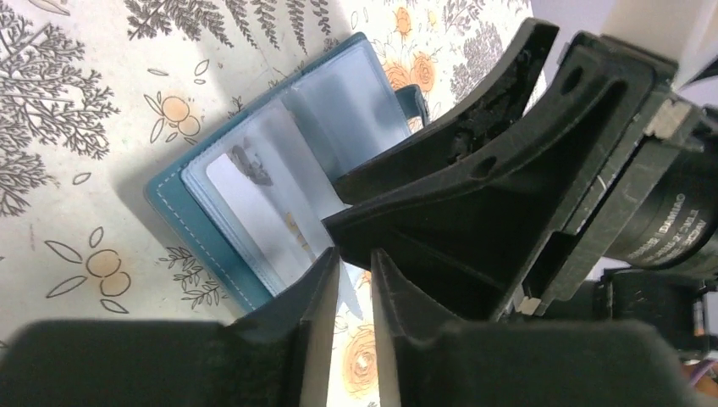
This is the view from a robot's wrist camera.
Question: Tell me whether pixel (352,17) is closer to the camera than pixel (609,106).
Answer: no

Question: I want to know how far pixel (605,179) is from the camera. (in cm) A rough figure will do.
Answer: 10 cm

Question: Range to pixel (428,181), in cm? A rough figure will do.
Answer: 13 cm

